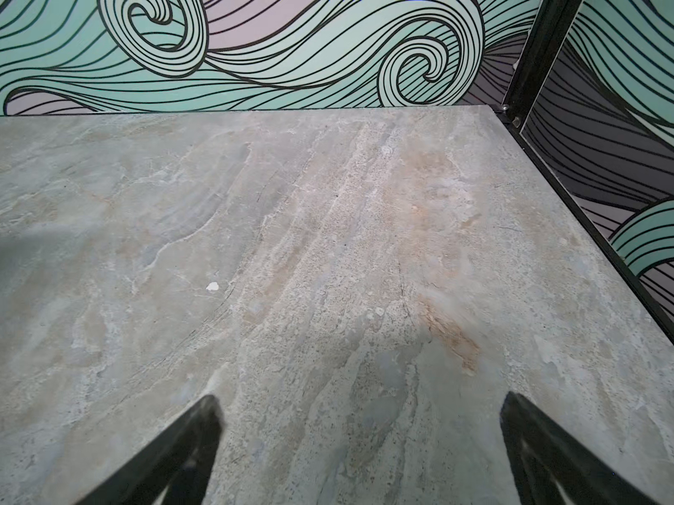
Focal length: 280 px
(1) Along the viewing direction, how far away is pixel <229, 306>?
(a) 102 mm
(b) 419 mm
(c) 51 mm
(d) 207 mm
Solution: (d)
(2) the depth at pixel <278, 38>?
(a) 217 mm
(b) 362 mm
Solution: (b)
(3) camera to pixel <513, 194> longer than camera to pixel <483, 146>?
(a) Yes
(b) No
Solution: (b)
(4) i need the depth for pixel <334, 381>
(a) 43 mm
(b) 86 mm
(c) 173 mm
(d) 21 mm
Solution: (c)
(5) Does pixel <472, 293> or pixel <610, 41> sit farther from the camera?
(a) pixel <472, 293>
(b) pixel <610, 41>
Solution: (b)
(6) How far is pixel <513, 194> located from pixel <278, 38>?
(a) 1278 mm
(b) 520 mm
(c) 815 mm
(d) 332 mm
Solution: (d)
